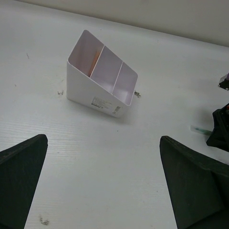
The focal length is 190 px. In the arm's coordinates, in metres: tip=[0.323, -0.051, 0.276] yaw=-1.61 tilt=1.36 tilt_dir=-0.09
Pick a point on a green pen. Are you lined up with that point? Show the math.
Green pen: at (199, 128)
Going straight down, the gripper lands at: (74, 182)
Error right in the picture ≈ 0.320 m
Error up in the picture ≈ 0.149 m
Picture right, in the arm's axes = (cos(yaw), sin(yaw)) = (cos(-1.61), sin(-1.61)) = (-0.039, -0.999)
Picture up, in the arm's axes = (-sin(yaw), cos(yaw)) = (0.999, -0.039)
Move = error right * picture right + error up * picture up = 0.320 * (-0.039, -0.999) + 0.149 * (0.999, -0.039) = (0.136, -0.325) m
Target = tip + move = (0.323, -0.051) + (0.136, -0.325) = (0.459, -0.376) m
Distance to move = sqrt(0.136^2 + (-0.325)^2) = 0.352 m
Lined up (within 0.02 m)? 0.352 >= 0.02, so no
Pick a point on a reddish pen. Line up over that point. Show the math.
Reddish pen: at (94, 59)
Going straight down, the gripper lands at: (74, 182)
Error right in the picture ≈ 0.013 m
Error up in the picture ≈ 0.245 m
Picture right, in the arm's axes = (cos(yaw), sin(yaw)) = (cos(-1.61), sin(-1.61)) = (-0.039, -0.999)
Picture up, in the arm's axes = (-sin(yaw), cos(yaw)) = (0.999, -0.039)
Move = error right * picture right + error up * picture up = 0.013 * (-0.039, -0.999) + 0.245 * (0.999, -0.039) = (0.244, -0.023) m
Target = tip + move = (0.323, -0.051) + (0.244, -0.023) = (0.567, -0.074) m
Distance to move = sqrt(0.244^2 + (-0.023)^2) = 0.245 m
Lined up to begin with (within 0.02 m)? 0.245 >= 0.02, so no
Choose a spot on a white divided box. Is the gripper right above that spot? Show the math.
White divided box: at (100, 74)
Going straight down, the gripper lands at: (74, 182)
Error right in the picture ≈ 0.039 m
Error up in the picture ≈ 0.253 m
Picture right, in the arm's axes = (cos(yaw), sin(yaw)) = (cos(-1.61), sin(-1.61)) = (-0.039, -0.999)
Picture up, in the arm's axes = (-sin(yaw), cos(yaw)) = (0.999, -0.039)
Move = error right * picture right + error up * picture up = 0.039 * (-0.039, -0.999) + 0.253 * (0.999, -0.039) = (0.251, -0.049) m
Target = tip + move = (0.323, -0.051) + (0.251, -0.049) = (0.574, -0.100) m
Distance to move = sqrt(0.251^2 + (-0.049)^2) = 0.256 m
Lined up (within 0.02 m)? 0.256 >= 0.02, so no
